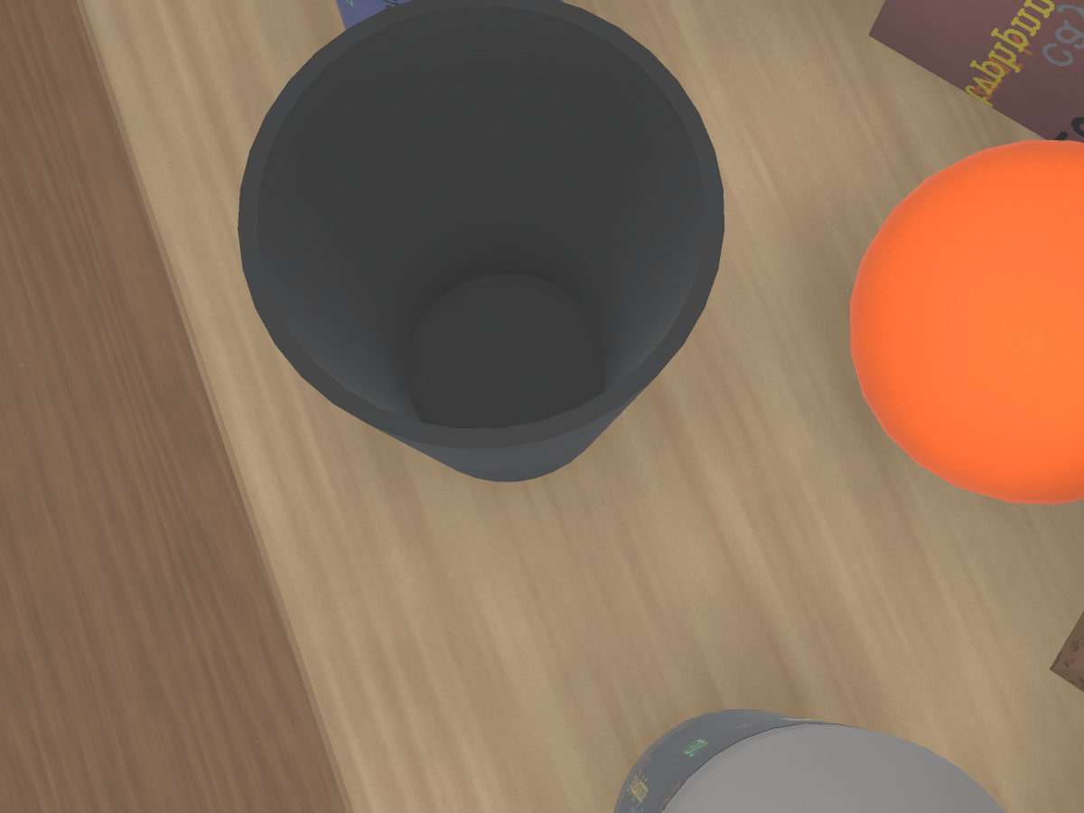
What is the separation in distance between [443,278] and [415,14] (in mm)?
95

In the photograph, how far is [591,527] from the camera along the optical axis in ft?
0.94

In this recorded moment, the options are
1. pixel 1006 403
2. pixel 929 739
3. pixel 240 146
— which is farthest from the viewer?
pixel 240 146

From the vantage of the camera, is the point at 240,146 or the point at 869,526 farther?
the point at 240,146

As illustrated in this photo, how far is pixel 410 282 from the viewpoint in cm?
27.5

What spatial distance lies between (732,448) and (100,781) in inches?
37.97

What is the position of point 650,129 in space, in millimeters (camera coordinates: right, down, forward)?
(18, -47, 207)

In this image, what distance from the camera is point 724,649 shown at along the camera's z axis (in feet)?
0.92

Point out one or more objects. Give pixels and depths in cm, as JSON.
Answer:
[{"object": "cup", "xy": [482, 228], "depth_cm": 27.2}]

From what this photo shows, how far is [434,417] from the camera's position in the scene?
288 mm

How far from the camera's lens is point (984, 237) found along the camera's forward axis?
0.23 metres

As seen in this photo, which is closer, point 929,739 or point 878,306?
point 878,306

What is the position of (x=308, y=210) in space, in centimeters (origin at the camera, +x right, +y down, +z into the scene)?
(-4.1, -3.4, 21.4)

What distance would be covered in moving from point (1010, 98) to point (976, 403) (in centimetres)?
10.5

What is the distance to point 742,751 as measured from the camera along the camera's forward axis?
182mm

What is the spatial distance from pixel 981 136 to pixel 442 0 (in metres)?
0.17

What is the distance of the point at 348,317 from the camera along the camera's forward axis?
241 millimetres

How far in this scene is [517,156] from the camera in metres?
0.24
